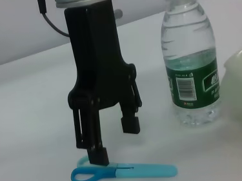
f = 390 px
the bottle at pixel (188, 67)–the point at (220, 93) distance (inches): 2
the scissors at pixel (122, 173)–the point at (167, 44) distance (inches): 6
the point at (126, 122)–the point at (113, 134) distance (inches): 3
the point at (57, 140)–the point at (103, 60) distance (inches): 8
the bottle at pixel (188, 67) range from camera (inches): 18
